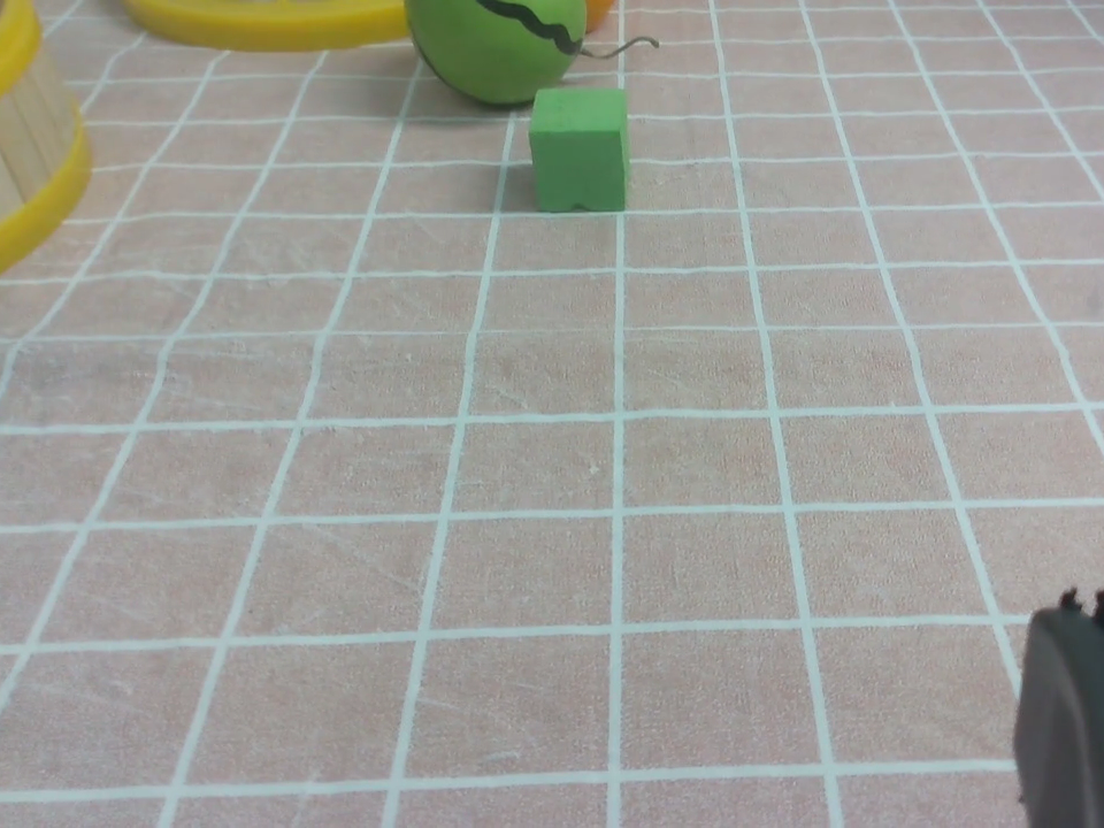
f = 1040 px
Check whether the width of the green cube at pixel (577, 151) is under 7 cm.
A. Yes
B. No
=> A.
